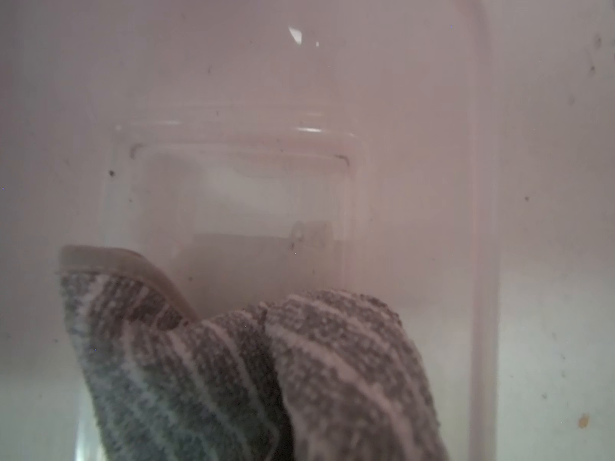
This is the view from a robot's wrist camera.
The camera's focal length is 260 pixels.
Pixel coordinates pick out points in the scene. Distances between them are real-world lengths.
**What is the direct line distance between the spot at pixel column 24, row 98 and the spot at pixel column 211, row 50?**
Around 9.0 cm

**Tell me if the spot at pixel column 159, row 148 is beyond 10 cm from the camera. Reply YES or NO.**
YES

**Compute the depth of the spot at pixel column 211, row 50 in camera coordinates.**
Around 13.2 cm

